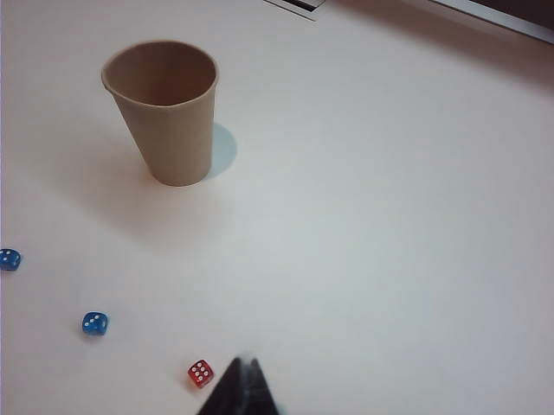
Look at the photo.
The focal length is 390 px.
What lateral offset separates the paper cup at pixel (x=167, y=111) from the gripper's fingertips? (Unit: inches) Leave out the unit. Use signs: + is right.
-2.7
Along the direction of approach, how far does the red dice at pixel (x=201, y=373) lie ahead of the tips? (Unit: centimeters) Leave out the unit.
8.6
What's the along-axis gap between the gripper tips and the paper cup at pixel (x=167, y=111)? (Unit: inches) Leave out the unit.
7.3
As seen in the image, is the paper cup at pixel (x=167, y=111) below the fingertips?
no
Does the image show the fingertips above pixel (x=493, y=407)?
yes
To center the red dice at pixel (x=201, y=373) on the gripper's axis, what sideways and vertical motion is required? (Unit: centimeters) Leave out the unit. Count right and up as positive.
[-4.1, -12.7]
